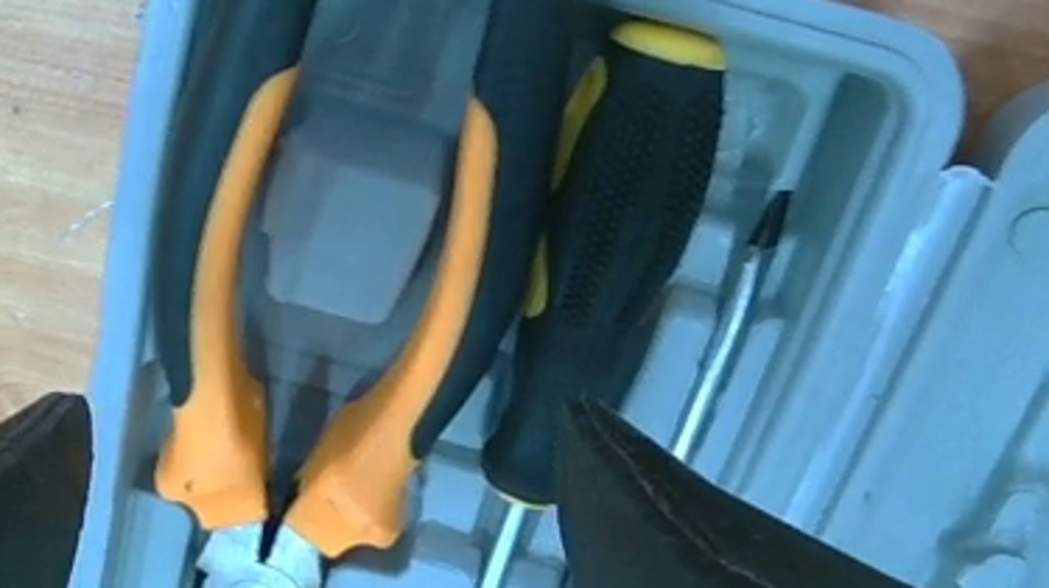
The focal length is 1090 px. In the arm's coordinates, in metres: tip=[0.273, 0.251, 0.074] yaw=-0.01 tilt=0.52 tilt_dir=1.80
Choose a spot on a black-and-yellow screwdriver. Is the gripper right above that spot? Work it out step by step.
Black-and-yellow screwdriver: at (644, 110)
Where the gripper would land: (359, 316)
Gap right in the picture ≈ 0.044 m
Gap up in the picture ≈ 0.038 m
Picture right, in the arm's axes = (cos(yaw), sin(yaw)) = (cos(-0.01), sin(-0.01)) = (1.000, -0.010)
Picture up, in the arm's axes = (-sin(yaw), cos(yaw)) = (0.010, 1.000)
Move = gap right * picture right + gap up * picture up = 0.044 * (1.000, -0.010) + 0.038 * (0.010, 1.000) = (0.044, 0.038) m
New position = tip + move = (0.273, 0.251) + (0.044, 0.038) = (0.317, 0.289) m
Distance to move = sqrt(0.044^2 + 0.038^2) = 0.058 m
Lined up (within 0.02 m)? 0.058 >= 0.02, so no
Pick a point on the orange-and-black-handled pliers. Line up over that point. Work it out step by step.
Orange-and-black-handled pliers: at (258, 572)
Where the gripper would land: (359, 316)
Gap right in the picture ≈ -0.018 m
Gap up in the picture ≈ -0.053 m
Picture right, in the arm's axes = (cos(yaw), sin(yaw)) = (cos(-0.01), sin(-0.01)) = (1.000, -0.010)
Picture up, in the arm's axes = (-sin(yaw), cos(yaw)) = (0.010, 1.000)
Move = gap right * picture right + gap up * picture up = -0.018 * (1.000, -0.010) + (-0.053) * (0.010, 1.000) = (-0.019, -0.053) m
New position = tip + move = (0.273, 0.251) + (-0.019, -0.053) = (0.254, 0.198) m
Distance to move = sqrt((-0.019)^2 + (-0.053)^2) = 0.056 m
Lined up already (within 0.02 m)? 0.056 >= 0.02, so no
